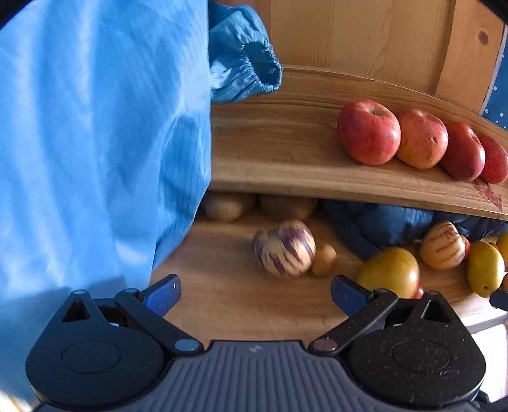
In the real world, the longest dimension of the small brown fruit is about 3 centimetres.
In reality, the purple-striped cream melon is 5 centimetres wide.
Depth comparison of the round wooden tabletop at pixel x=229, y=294 and the light blue sleeve: the farther is the round wooden tabletop.
The camera depth at the small brown fruit is 21 centimetres.
